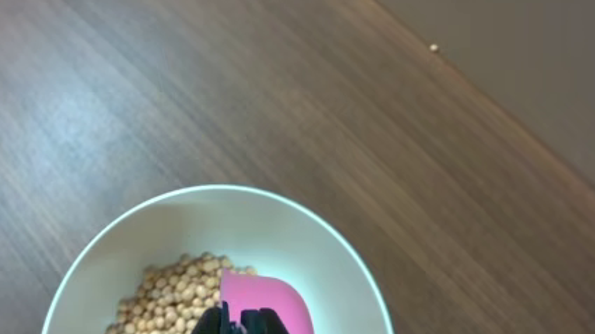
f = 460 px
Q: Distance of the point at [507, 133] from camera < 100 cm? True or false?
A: True
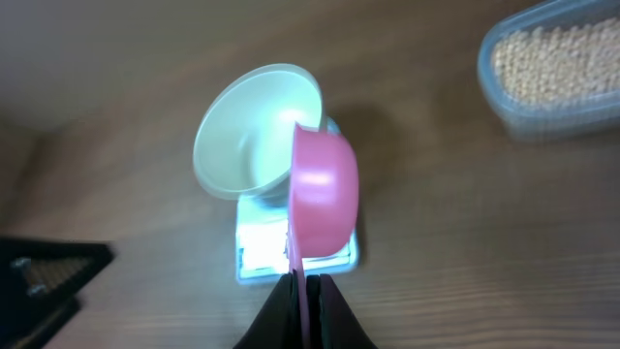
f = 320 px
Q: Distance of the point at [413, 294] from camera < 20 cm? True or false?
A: False
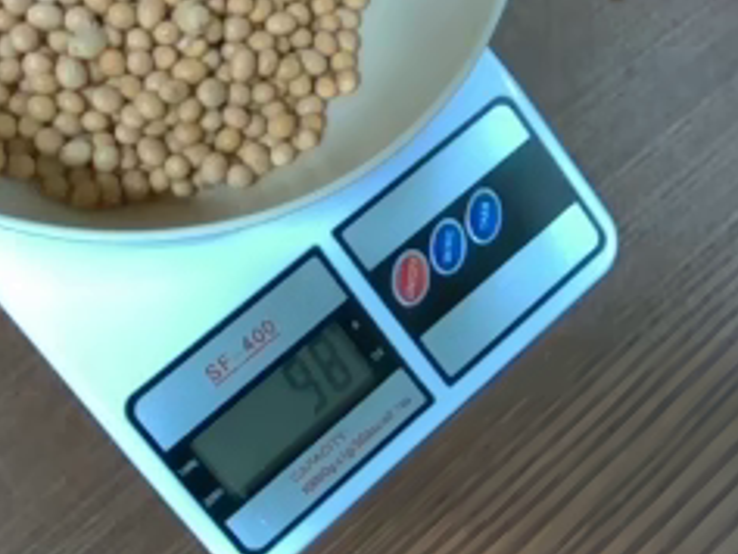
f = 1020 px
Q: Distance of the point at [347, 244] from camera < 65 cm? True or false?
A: True
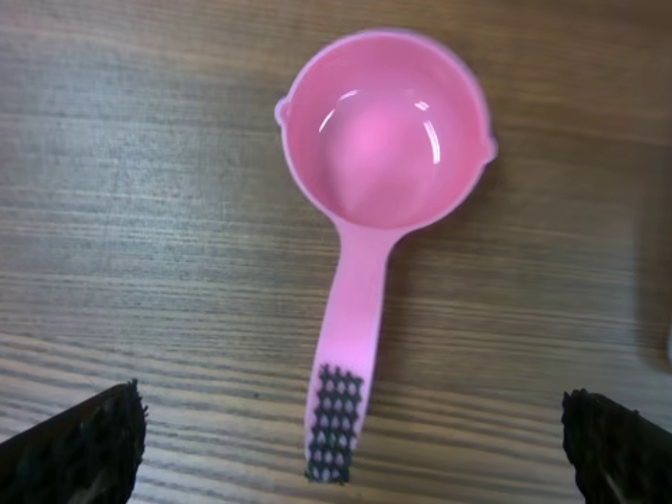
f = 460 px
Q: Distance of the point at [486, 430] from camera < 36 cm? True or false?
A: True
